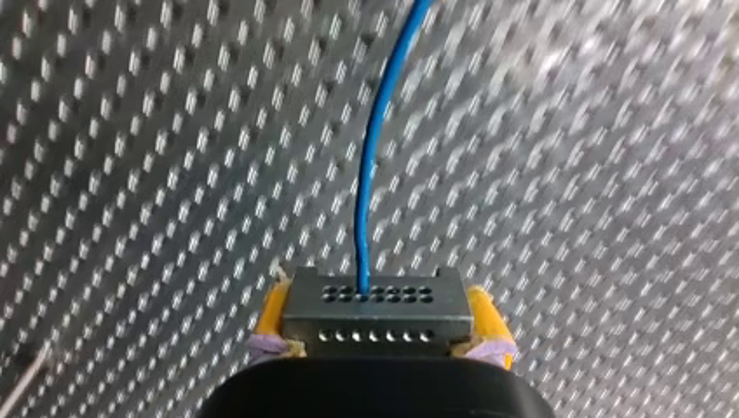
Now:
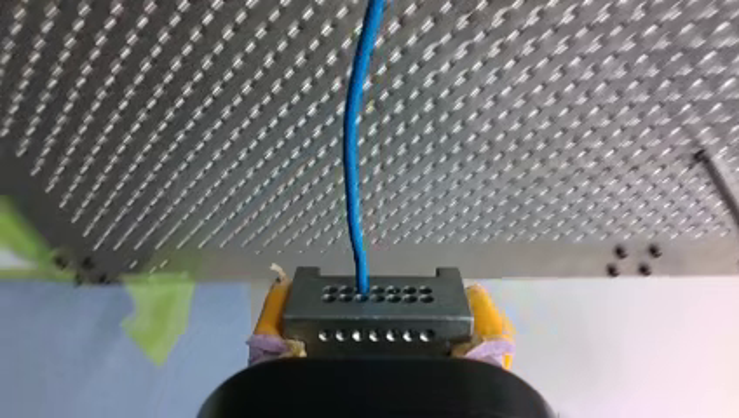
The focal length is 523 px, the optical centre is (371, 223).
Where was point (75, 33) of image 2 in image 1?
out of view
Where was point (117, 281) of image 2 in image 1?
out of view
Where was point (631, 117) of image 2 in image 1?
out of view
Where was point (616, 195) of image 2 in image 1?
out of view
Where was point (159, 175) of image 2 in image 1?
out of view
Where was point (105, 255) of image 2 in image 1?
out of view
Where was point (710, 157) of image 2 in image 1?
out of view
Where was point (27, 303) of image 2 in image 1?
out of view
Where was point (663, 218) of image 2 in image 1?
out of view
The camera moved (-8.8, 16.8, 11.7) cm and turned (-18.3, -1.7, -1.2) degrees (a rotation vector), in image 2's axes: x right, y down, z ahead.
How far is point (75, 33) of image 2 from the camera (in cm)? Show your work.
Same point in image 1: out of view, so can't triangulate
Depth by eye ≈ 32.2 cm
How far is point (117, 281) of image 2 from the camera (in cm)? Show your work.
Same point in image 1: out of view, so can't triangulate
Depth by eye ≈ 53.7 cm
